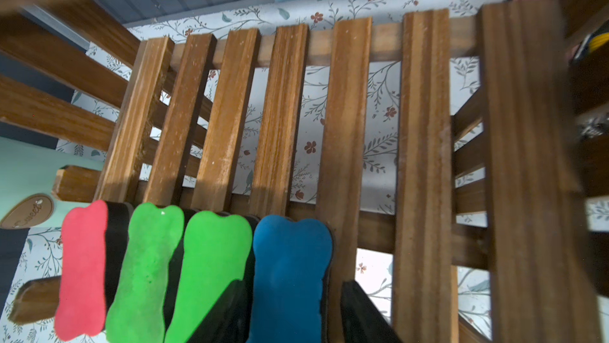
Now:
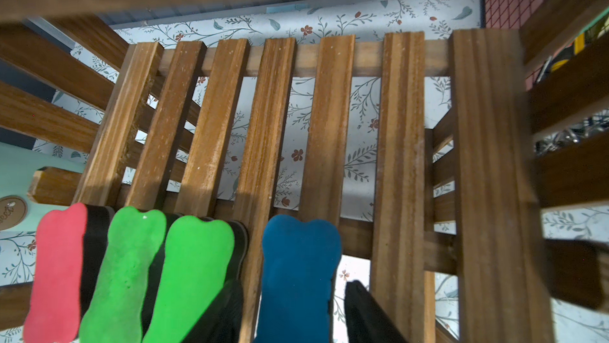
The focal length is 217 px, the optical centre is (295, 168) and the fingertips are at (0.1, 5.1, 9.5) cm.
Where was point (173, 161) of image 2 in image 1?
[187, 156]
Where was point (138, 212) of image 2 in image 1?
[156, 208]
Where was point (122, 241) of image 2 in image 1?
[142, 237]
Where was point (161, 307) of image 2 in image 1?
[182, 301]
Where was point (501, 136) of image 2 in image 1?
[538, 119]
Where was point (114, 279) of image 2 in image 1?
[136, 273]
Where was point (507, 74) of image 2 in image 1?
[546, 49]
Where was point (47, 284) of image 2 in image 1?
[74, 278]
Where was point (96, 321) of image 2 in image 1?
[121, 314]
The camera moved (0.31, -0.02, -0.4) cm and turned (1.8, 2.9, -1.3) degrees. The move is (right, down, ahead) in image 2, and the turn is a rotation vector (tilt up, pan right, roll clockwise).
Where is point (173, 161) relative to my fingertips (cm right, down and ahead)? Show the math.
Same point in image 1: (187, 156)
Lens distortion: small
Without the rotation = (187, 156) rotated by (-1.8, -2.9, 1.3) degrees = (173, 160)
Parallax in y = 160 − 161 = -1 px, too small to triangulate
Depth ≈ 15.4 cm
Right of the camera = (x − centre x) × depth ÷ focal length = (173 − 295) × 15.4 ÷ 217 = -8.7 cm
Down from the camera = (y − centre y) × depth ÷ focal length = (161 − 168) × 15.4 ÷ 217 = -0.5 cm
From the fingertips = (right, down, depth) − fingertips = (-8.7, -0.5, 15.4) − (0.1, 5.1, 9.5) = (-8.8, -5.6, 5.9) cm
Between the fingers? no
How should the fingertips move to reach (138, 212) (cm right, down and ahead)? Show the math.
Same point in image 1: (156, 208)
Lens distortion: small
Without the rotation = (156, 208) rotated by (-1.8, -2.9, 1.3) degrees = (138, 213)
Parallax in y = 213 − 212 = 1 px, too small to triangulate
Depth ≈ 12.2 cm
Right of the camera = (x − centre x) × depth ÷ focal length = (138 − 295) × 12.2 ÷ 217 = -8.8 cm
Down from the camera = (y − centre y) × depth ÷ focal length = (212 − 168) × 12.2 ÷ 217 = 2.5 cm
From the fingertips = (right, down, depth) − fingertips = (-8.8, 2.5, 12.2) − (0.1, 5.1, 9.5) = (-8.9, -2.6, 2.7) cm
Between the fingers? no
